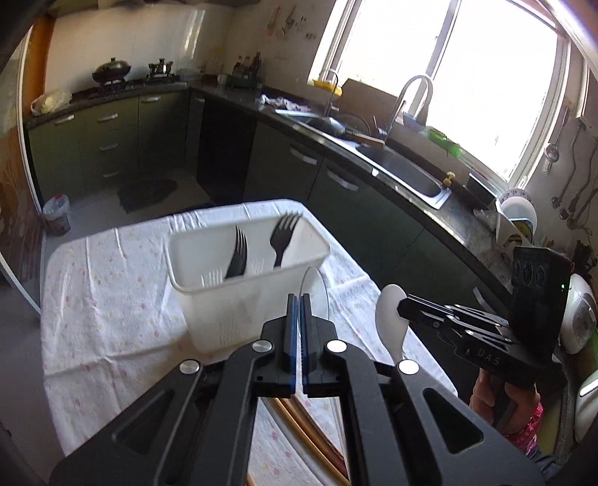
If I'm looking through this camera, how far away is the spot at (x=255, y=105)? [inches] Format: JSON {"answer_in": 38.0}
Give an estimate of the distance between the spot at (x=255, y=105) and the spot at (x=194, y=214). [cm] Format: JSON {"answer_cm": 81.7}
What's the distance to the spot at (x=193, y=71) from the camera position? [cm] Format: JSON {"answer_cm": 149.2}
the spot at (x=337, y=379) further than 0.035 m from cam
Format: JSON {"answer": true}
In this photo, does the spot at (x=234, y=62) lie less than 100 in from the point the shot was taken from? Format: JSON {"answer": true}
